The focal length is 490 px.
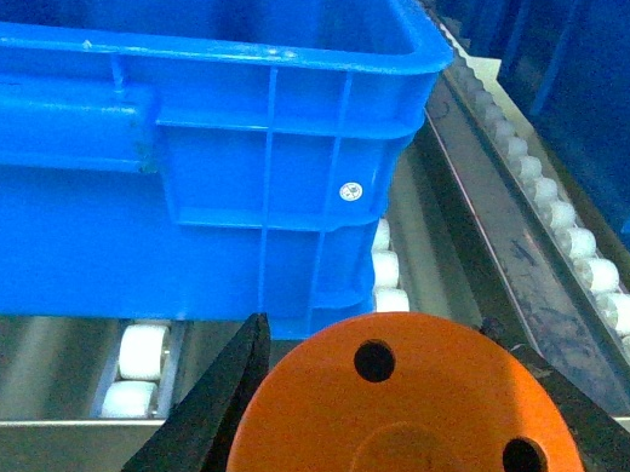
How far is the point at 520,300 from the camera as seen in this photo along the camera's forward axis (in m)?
0.30

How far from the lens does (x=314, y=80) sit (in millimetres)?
168

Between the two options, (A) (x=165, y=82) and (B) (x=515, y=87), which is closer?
(A) (x=165, y=82)

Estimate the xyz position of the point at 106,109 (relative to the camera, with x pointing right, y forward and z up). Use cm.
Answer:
(-6.8, 15.8, 4.1)

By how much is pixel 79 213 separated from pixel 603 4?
0.45 meters

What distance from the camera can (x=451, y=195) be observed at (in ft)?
1.31

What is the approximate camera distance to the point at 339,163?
0.642 ft

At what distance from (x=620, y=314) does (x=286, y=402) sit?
32.0 cm

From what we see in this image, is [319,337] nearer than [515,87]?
Yes

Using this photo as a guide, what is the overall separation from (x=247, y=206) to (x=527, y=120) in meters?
0.46

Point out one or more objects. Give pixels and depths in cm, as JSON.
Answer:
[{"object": "crate wall", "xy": [205, 167], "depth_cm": 19.0}, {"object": "orange cap", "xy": [406, 419], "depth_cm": 6.4}]

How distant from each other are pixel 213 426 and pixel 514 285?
0.28 metres

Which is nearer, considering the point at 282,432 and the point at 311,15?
the point at 282,432

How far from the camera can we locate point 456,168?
1.353 feet

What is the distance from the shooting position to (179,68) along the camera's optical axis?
0.16 metres

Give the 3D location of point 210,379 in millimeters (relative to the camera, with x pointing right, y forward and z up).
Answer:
(-17, 79, -23)

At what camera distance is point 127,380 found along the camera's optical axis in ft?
0.87

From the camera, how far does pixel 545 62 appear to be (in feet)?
1.69
